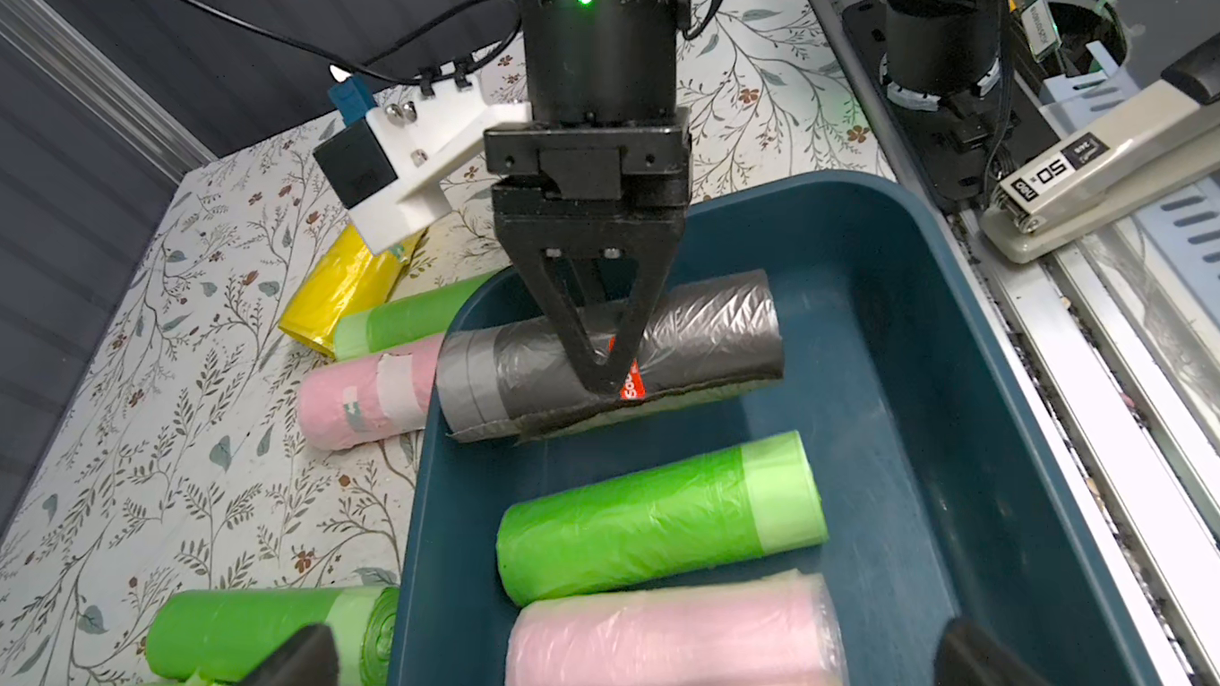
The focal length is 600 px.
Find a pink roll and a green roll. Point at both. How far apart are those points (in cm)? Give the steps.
Pink roll: pixel (723, 653), depth ≈ 21.4 cm
Green roll: pixel (723, 507), depth ≈ 25.1 cm
Difference in the image plane ≈ 3.8 cm
Depth difference = 25.1 − 21.4 = 3.7 cm
Distance = √(difference in the image plane² + depth difference²) = √(3.8² + 3.7²) = 5.3 cm
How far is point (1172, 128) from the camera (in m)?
0.271
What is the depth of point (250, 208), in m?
0.613
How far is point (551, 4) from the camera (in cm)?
19.3
